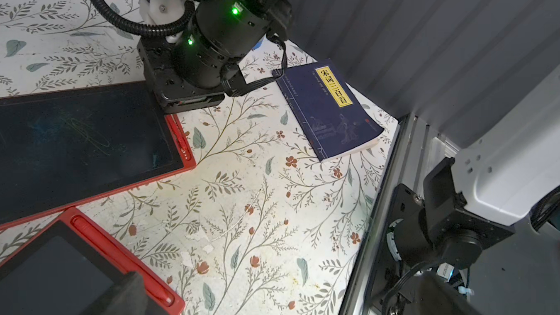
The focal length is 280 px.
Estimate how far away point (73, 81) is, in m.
0.353
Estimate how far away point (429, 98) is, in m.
0.578
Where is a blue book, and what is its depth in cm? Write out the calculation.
Pixel: (341, 129)
Edges: (306, 64), (355, 152)
Size in pixels = √((355 − 306)² + (152 − 64)²) = 101 px
Real size ≈ 18.5 cm
Depth = focal length × real size / size in pixels = 280 × 18.5 / 101 = 51.3 cm
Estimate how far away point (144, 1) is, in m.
0.298
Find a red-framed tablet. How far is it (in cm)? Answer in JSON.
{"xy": [31, 155], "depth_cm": 28.7}
